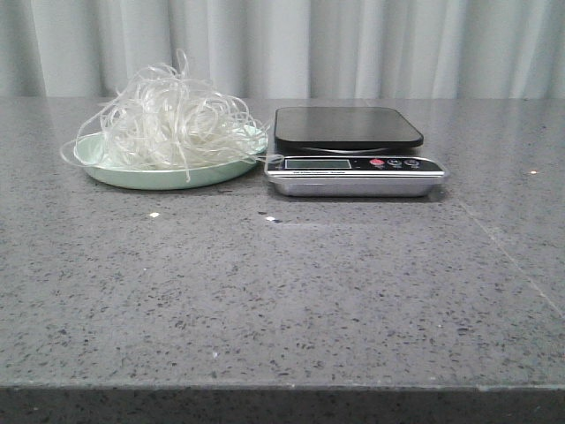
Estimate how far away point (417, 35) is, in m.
0.787
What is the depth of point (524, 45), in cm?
73.7
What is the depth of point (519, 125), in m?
0.777
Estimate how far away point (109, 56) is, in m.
0.809
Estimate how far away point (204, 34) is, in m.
0.774
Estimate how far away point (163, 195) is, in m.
0.357
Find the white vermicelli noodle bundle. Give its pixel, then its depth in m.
(205, 124), 0.349 m
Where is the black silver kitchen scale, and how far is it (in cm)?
(362, 151), 38.5 cm
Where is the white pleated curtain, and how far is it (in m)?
(286, 53), 0.743 m
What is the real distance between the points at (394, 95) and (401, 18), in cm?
13.1
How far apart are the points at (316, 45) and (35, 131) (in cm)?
56.0
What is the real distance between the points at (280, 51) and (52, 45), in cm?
38.5
